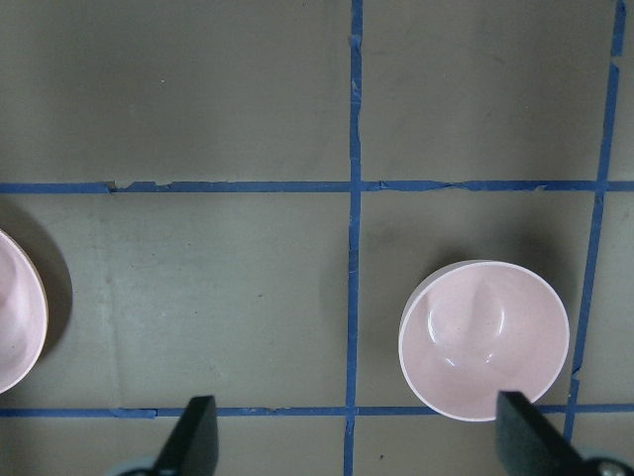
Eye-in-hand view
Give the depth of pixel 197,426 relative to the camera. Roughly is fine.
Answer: I'd say 13 cm.
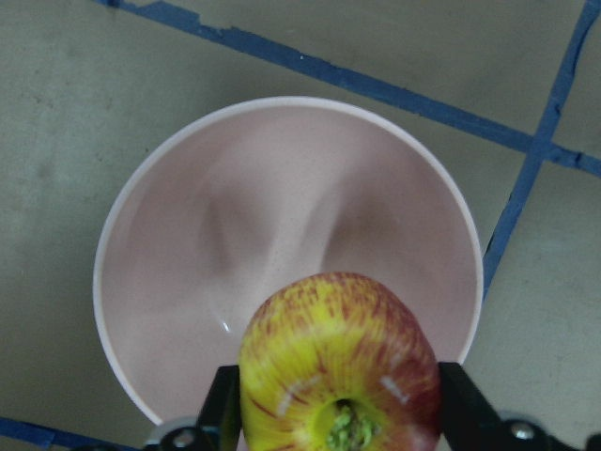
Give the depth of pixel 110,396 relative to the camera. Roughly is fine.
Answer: I'd say 25 cm.
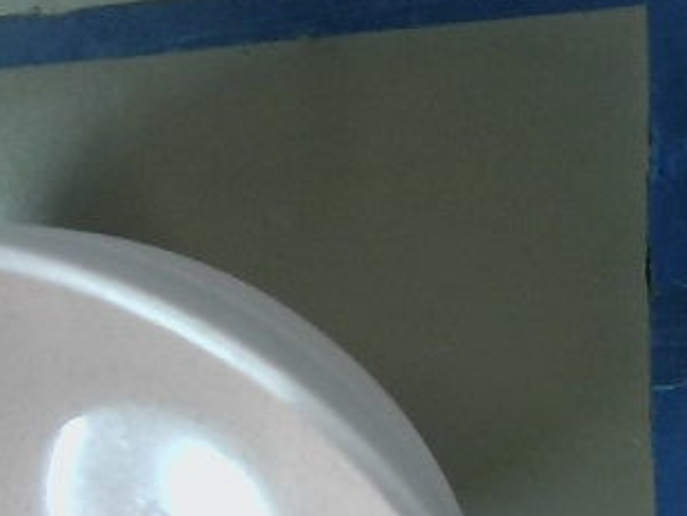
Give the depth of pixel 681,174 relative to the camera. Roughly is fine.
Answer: I'd say 20 cm.
